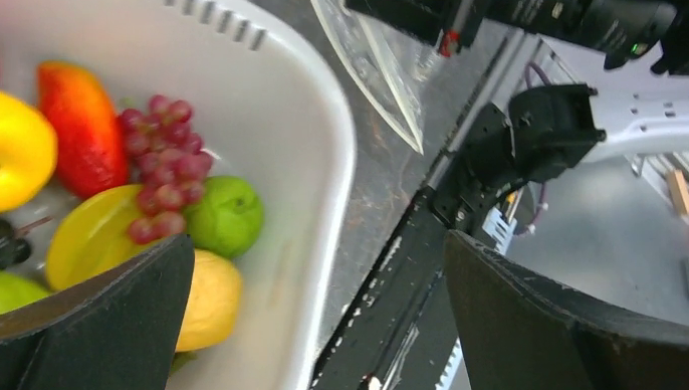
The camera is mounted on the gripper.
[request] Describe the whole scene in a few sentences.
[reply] A white plastic tub on the left holds a mix of fruit, including a bunch of reddish grapes, a green round fruit and several yellow and red pieces. To its right are a clear plastic bag on a grey surface and black and white robotic equipment with cables. Two dark gripper fingers reach in from the bottom of the view.
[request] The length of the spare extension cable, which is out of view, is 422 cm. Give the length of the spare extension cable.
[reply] 422 cm
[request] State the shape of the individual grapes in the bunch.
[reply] Small and roundish
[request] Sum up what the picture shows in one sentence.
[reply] A robot gripper's view of a white bin of colourful fruit beside some black and white robotic equipment.
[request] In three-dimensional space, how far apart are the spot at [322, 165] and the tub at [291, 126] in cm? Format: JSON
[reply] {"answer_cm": 4.3}
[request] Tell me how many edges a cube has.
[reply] A cube has 12 edges.
